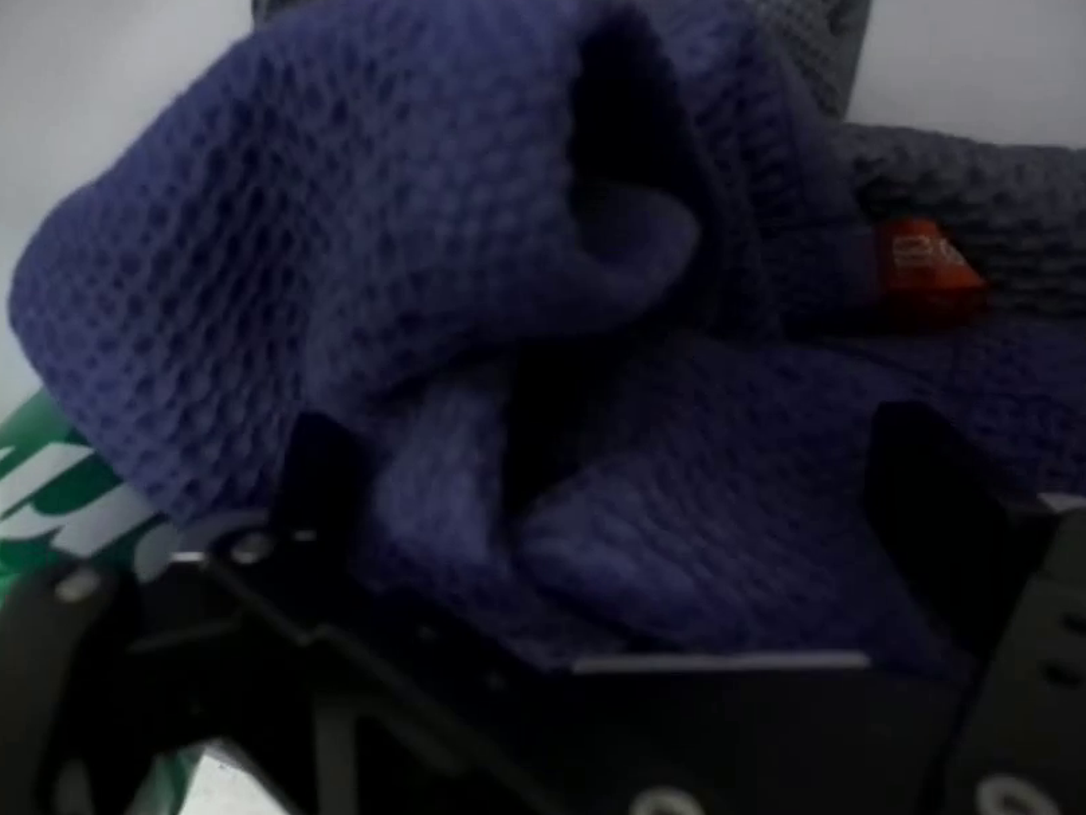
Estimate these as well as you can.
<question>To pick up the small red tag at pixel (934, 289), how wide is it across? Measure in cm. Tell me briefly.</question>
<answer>The width of the small red tag at pixel (934, 289) is 1.7 centimetres.</answer>
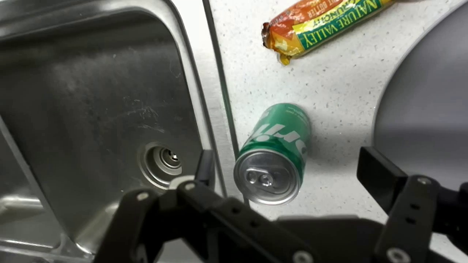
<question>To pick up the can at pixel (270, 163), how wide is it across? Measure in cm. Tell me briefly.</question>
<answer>The width of the can at pixel (270, 163) is 5.3 centimetres.</answer>
